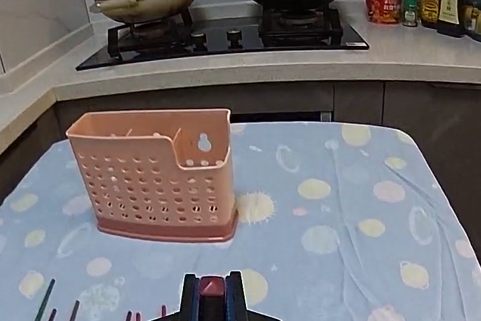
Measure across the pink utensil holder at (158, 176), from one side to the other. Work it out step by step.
Real size ≈ 15.9 cm
Edge pixels: (150, 110), (154, 240)
Size in pixels = √((154 - 150)² + (240 - 110)²) = 130 px
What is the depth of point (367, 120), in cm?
87.2
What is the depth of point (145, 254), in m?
0.467
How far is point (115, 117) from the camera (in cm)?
47.1
